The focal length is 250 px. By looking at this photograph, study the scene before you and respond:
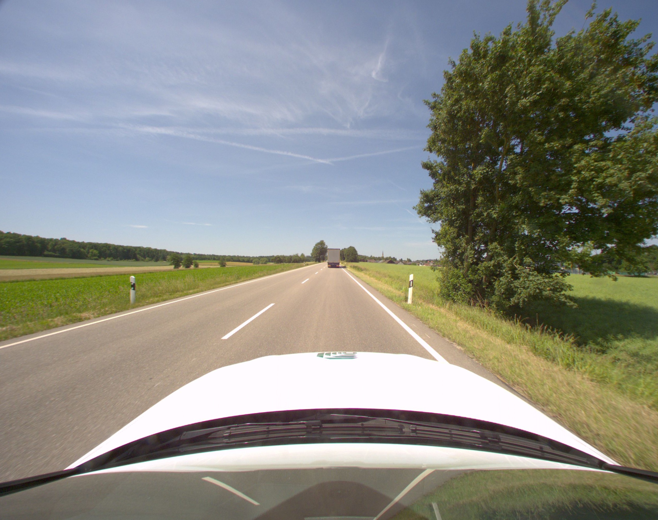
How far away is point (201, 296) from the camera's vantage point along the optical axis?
35.4ft

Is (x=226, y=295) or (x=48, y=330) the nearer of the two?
(x=48, y=330)

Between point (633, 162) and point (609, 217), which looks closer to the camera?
point (633, 162)

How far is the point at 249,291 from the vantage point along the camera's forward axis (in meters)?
12.5

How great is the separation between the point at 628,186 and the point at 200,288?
15.9 metres

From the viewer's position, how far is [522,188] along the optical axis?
6751 mm

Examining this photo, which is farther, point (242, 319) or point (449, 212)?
point (449, 212)

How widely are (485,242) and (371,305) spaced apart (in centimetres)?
561

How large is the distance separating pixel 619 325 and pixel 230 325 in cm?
1081

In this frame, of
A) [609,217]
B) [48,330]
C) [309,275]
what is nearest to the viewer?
[48,330]

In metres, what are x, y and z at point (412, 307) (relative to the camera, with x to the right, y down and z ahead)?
(2.47, 1.50, 7.68)

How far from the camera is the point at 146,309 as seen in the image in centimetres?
788

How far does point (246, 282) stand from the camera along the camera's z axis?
677 inches

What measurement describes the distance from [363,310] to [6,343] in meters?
7.68

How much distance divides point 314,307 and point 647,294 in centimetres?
1944

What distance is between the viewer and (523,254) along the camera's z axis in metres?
7.21

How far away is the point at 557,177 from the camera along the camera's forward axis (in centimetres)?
597

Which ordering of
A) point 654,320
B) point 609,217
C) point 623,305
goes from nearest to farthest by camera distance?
1. point 609,217
2. point 654,320
3. point 623,305

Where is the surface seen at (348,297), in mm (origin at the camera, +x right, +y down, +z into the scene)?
(619, 1571, 10040)

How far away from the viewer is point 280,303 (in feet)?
29.6

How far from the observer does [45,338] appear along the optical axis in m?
5.00

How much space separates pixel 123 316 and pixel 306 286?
869 centimetres

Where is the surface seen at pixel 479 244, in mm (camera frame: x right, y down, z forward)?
(6200, -608, 10435)
